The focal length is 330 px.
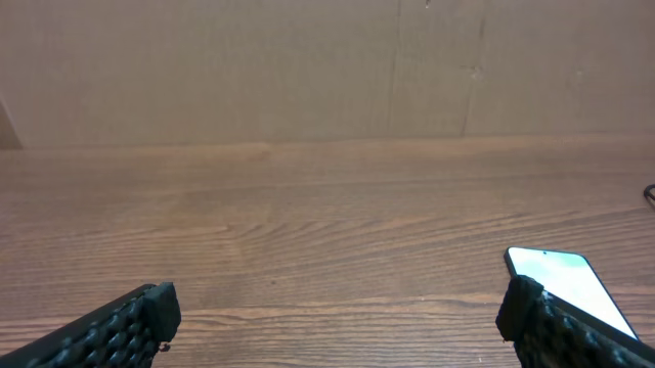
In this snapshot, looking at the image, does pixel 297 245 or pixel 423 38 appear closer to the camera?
pixel 297 245

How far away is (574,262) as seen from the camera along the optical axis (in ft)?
1.080

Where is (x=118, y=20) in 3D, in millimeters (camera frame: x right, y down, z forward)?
(-329, -257, 515)

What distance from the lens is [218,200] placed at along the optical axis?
1.466 ft

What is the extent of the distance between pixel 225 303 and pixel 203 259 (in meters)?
0.070

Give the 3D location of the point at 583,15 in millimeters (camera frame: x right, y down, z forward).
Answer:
(426, -282, 549)

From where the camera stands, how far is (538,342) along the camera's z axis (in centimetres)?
7.9

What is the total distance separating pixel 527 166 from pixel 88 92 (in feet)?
2.422

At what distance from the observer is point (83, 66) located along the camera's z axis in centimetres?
54.3

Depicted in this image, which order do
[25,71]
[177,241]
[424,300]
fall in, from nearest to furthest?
[424,300] → [177,241] → [25,71]

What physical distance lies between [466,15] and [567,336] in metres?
0.591

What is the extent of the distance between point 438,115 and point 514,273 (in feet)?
1.197

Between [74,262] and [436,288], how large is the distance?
0.372 m

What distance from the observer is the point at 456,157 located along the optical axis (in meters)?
0.552

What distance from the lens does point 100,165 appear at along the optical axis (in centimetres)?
54.1

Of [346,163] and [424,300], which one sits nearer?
[424,300]

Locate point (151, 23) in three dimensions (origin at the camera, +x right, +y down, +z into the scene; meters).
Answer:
(-0.278, -0.256, 0.520)

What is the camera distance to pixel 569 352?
2.67 inches

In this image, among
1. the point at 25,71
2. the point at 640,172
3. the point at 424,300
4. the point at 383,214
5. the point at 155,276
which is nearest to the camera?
the point at 424,300

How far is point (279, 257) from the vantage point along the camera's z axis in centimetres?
35.3

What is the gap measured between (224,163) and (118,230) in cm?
19.3

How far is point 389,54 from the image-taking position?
0.561 meters

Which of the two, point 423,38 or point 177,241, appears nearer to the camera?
point 177,241
